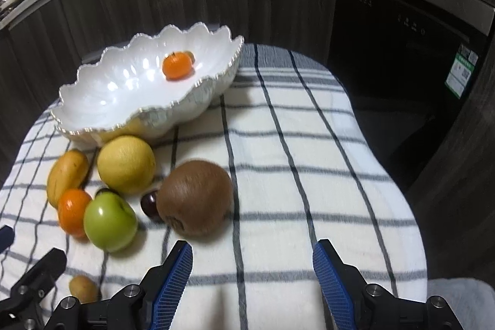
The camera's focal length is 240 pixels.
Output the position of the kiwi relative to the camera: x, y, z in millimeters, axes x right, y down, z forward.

(-40, 14, 159)

